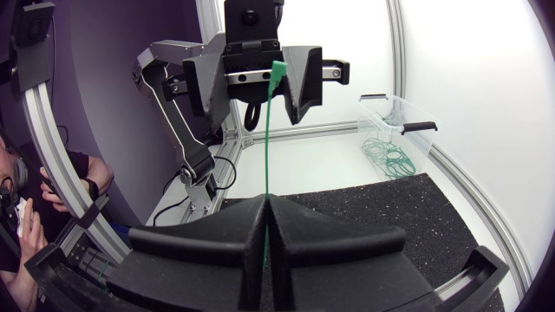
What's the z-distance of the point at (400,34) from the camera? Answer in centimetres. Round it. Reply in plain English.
The camera is 57 centimeters from the point at (400,34).

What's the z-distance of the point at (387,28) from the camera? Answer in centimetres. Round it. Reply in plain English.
The camera is 59 centimeters from the point at (387,28).

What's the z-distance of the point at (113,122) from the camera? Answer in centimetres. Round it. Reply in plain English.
The camera is 113 centimeters from the point at (113,122).

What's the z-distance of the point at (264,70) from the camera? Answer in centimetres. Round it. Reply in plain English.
The camera is 15 centimeters from the point at (264,70).

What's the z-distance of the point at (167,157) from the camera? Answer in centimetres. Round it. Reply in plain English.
The camera is 182 centimeters from the point at (167,157).

